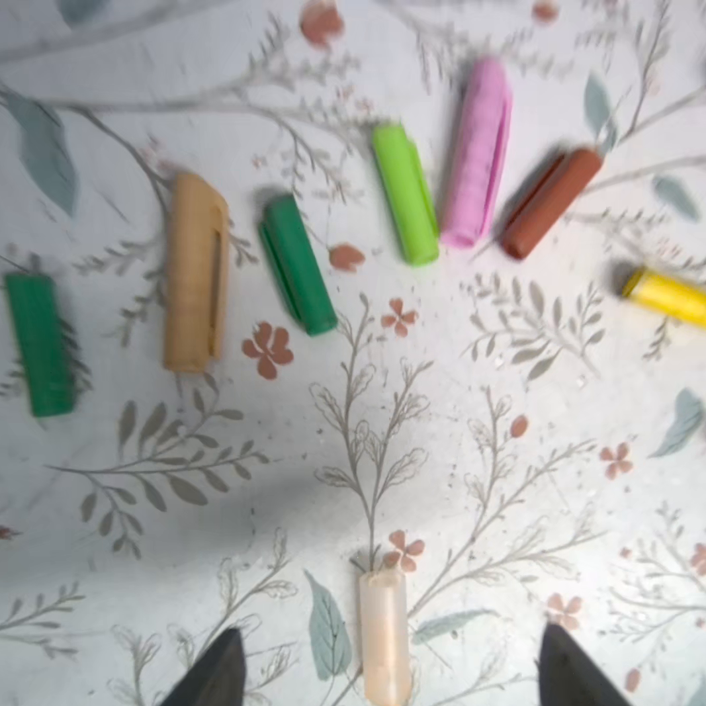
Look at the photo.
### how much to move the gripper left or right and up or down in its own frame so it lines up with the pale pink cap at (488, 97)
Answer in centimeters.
3.5 centimeters to the right, 10.5 centimeters up.

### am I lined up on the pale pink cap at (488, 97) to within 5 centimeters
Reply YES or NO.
NO.

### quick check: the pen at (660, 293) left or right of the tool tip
Right.

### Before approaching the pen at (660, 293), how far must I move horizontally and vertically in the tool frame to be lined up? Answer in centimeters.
9.6 centimeters to the right, 4.9 centimeters up.

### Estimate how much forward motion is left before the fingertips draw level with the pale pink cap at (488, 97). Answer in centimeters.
11.1 centimeters.

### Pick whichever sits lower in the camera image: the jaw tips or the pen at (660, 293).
The jaw tips.

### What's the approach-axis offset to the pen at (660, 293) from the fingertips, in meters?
0.090 meters.

